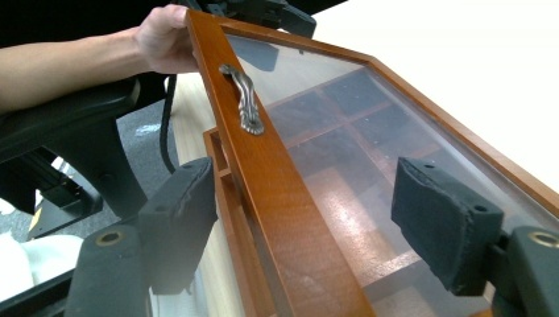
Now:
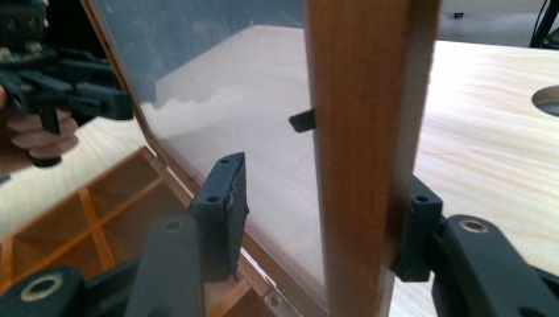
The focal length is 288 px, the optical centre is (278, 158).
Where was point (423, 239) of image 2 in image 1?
on the gripper
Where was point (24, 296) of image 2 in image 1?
on the gripper
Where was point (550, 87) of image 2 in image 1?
out of view
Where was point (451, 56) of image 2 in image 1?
out of view
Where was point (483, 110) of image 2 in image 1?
out of view
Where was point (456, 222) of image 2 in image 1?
on the gripper
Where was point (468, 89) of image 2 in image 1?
out of view
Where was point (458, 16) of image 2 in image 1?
out of view
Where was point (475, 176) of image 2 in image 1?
out of view
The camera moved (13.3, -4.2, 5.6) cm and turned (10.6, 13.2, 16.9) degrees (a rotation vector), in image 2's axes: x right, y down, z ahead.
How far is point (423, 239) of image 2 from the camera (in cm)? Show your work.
In image 1: it moves with the camera, so can't triangulate
Depth by eye ≈ 7.3 cm
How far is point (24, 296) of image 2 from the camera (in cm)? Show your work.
In image 1: it moves with the camera, so can't triangulate
Depth by eye ≈ 5.0 cm
